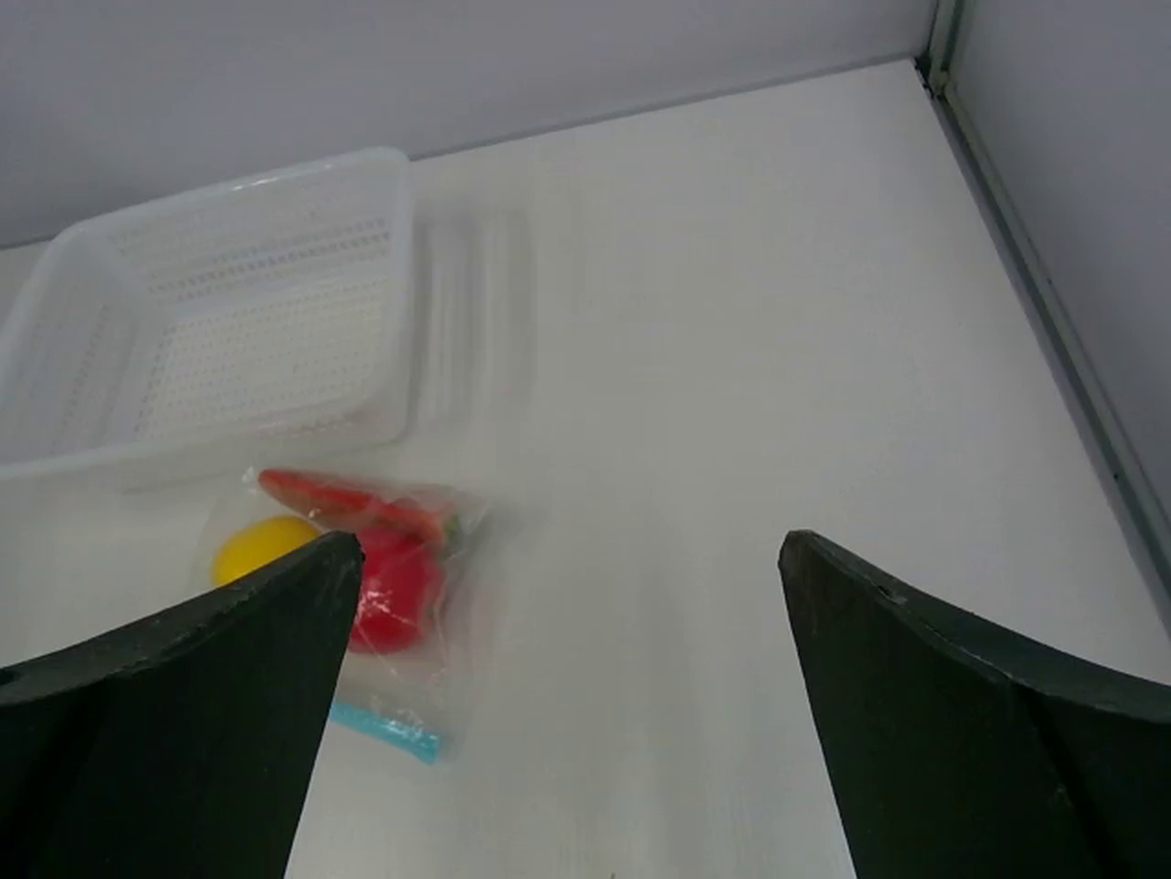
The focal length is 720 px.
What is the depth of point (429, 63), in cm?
67.2
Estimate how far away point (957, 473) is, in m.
0.460
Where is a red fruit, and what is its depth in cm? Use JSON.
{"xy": [399, 572], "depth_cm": 43.6}
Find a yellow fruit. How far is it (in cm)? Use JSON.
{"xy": [269, 539], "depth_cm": 46.3}
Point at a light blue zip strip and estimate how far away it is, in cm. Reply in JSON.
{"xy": [408, 737], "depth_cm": 43.6}
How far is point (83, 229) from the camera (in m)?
0.627
